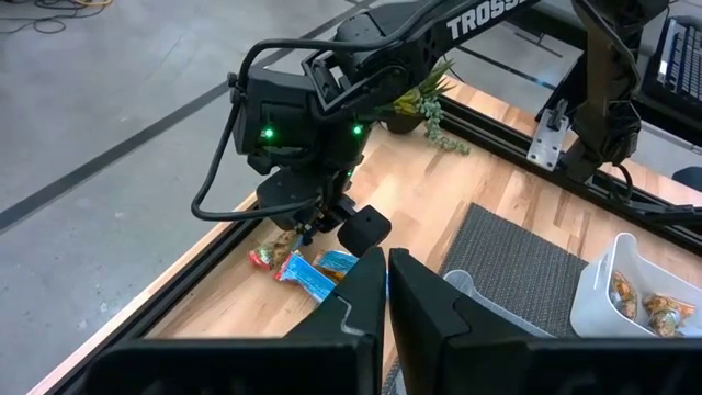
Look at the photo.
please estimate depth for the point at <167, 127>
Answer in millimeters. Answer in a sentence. From the viewpoint of this photo, the point at <167, 127> is 1733 millimeters away.
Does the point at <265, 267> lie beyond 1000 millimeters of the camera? nope
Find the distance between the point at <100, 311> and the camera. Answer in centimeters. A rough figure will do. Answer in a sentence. The point at <100, 311> appears at a camera distance of 117 centimeters.
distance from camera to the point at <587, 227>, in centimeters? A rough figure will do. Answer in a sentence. In camera coordinates, the point at <587, 227> has a depth of 57 centimeters.
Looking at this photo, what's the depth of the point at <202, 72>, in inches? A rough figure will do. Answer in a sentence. Relative to the camera, the point at <202, 72> sits at a depth of 80 inches.
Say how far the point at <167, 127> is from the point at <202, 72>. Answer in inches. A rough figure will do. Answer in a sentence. The vector from the point at <167, 127> to the point at <202, 72> has a length of 19 inches.
